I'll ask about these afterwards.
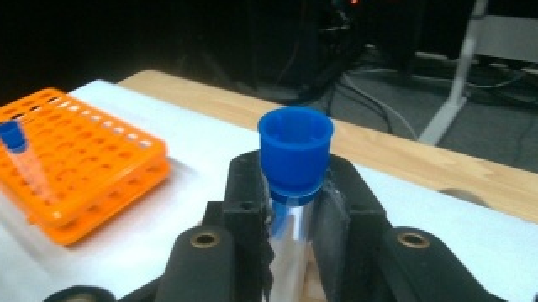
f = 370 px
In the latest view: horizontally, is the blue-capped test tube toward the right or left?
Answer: Left.
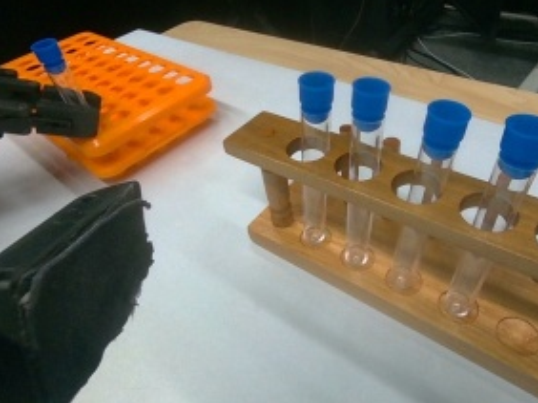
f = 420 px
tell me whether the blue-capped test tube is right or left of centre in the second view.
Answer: Right.
